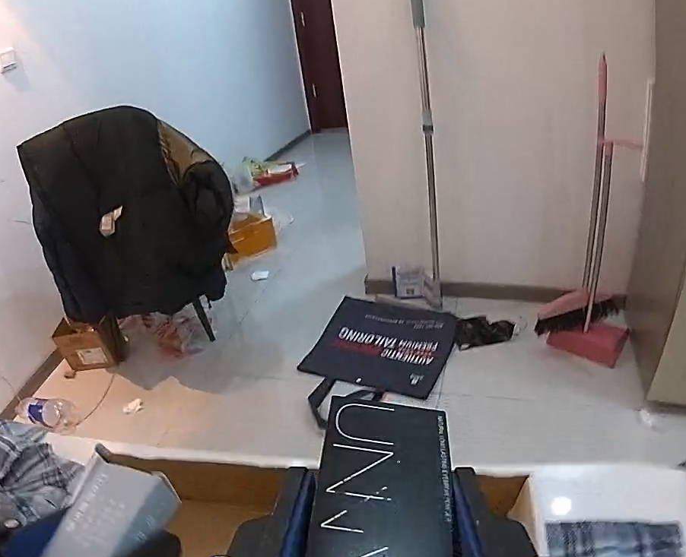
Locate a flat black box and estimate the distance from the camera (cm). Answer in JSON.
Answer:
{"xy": [385, 522], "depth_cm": 9.5}

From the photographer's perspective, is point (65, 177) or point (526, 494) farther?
point (65, 177)

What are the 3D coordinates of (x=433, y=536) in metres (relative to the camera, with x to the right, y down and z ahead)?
(0.020, 0.057, 0.091)

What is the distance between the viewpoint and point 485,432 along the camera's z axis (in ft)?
3.681

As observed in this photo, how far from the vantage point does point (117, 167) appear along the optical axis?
1.193 m

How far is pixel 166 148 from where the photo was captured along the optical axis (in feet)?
4.066

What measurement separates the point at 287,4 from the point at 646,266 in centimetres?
371.1

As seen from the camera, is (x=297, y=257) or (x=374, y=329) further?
(x=297, y=257)

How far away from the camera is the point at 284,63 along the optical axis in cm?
369.9

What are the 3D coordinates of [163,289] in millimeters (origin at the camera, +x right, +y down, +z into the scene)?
(-533, 20, 1328)

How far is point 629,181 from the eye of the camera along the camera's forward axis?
121.3 centimetres

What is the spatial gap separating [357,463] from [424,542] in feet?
0.090

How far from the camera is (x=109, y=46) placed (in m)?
1.906

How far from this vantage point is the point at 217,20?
2751 mm

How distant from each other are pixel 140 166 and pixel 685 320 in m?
1.484

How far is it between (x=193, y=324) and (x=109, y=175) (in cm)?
69.6

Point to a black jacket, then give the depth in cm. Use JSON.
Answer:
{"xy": [126, 218], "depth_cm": 122.4}

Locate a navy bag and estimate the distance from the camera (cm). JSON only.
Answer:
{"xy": [385, 347], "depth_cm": 147.3}

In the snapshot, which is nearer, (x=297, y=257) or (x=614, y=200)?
(x=614, y=200)

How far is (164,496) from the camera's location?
0.169 m
